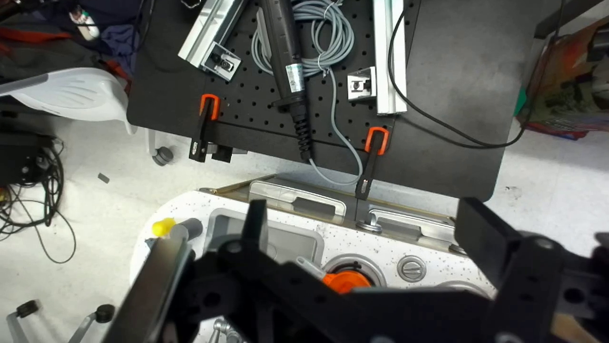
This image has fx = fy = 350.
Q: distance between the black table at column 451, row 95 and the point at column 414, row 156 (centimeters)? Reply in plain English. -> The distance of the black table at column 451, row 95 from the point at column 414, row 156 is about 10 centimetres.
Q: distance between the point at column 265, row 322 and the point at column 215, row 84 (centimeters)? Reply in plain English. -> The distance of the point at column 265, row 322 from the point at column 215, row 84 is about 52 centimetres.
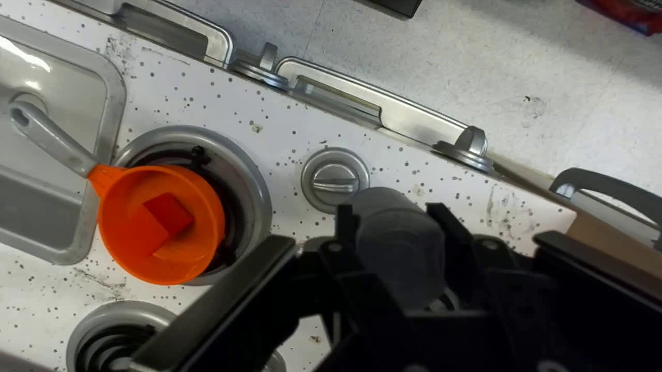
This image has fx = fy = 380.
Q: distance between the point at column 50, row 153 and the grey cylinder at column 400, row 246 (centimeters)? Reply in plain English. -> The distance of the point at column 50, row 153 from the grey cylinder at column 400, row 246 is about 24 centimetres.
Q: distance between the point at column 122, row 70 and the point at column 136, row 67 (centimeters)? Reply in plain English. -> The distance of the point at column 122, row 70 from the point at column 136, row 67 is about 1 centimetre.
